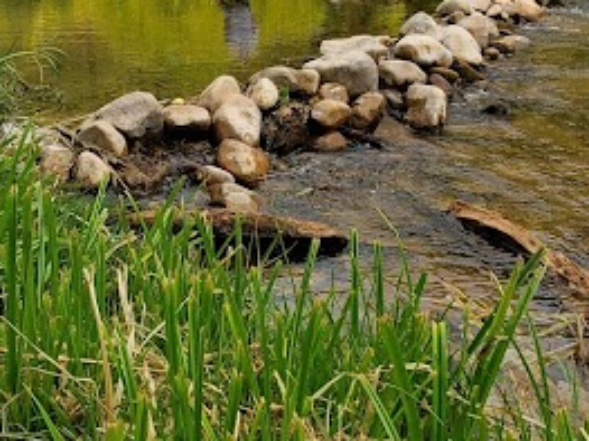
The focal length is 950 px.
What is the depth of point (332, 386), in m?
2.08
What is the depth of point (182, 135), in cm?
518.6
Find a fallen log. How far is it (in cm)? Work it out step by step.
Pixel: (254, 229)
Edges: (126, 211), (348, 245)
Size in pixels = √((348 - 126)² + (245 - 211)²) = 225 px
Actual size ≈ 88.0 cm
Distance from the camera = focal length × actual size / size in pixels = 950 × 88.0 / 225 = 371.6 cm
